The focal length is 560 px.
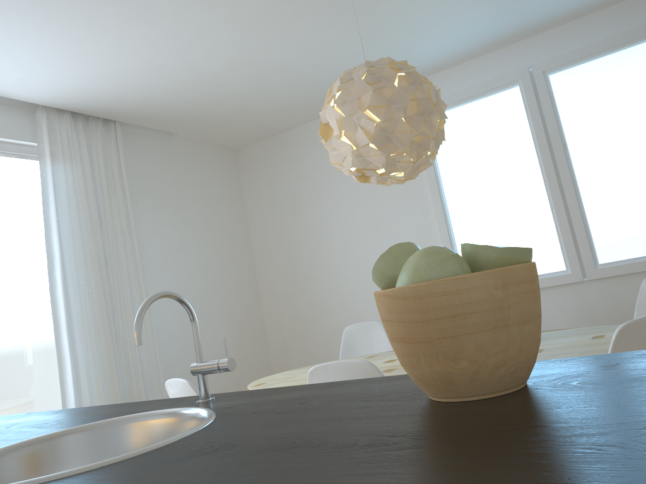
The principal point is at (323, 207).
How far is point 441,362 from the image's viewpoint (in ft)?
2.06

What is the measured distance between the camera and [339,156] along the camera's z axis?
2.69m

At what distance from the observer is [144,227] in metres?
4.32

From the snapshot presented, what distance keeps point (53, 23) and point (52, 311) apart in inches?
69.3

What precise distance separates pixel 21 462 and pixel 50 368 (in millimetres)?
2940

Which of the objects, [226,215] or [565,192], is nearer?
[565,192]

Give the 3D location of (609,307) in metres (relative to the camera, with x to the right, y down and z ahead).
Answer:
(1.94, 0.68, 3.77)

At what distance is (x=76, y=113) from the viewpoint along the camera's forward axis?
4003mm

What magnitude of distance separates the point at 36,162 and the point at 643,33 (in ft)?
13.6

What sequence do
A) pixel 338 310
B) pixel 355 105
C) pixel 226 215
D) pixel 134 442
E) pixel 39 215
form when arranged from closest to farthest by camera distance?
pixel 134 442
pixel 355 105
pixel 39 215
pixel 338 310
pixel 226 215

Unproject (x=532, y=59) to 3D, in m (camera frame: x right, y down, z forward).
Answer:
(1.54, -1.09, 4.11)

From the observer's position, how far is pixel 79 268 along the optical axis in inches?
145

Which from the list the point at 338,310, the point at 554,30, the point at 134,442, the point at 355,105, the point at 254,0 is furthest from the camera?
the point at 338,310

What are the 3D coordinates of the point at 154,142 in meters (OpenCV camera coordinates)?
(-1.40, -0.53, 4.64)

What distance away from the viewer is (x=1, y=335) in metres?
3.33

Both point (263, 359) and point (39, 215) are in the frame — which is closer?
point (39, 215)

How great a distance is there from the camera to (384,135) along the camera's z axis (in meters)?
2.53

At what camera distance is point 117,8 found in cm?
280

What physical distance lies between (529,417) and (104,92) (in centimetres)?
371

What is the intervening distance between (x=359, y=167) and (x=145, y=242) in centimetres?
231

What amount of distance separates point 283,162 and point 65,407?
9.00 feet

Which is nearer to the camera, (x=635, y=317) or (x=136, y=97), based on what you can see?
(x=635, y=317)

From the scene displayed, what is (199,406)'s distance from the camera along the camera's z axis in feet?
3.28
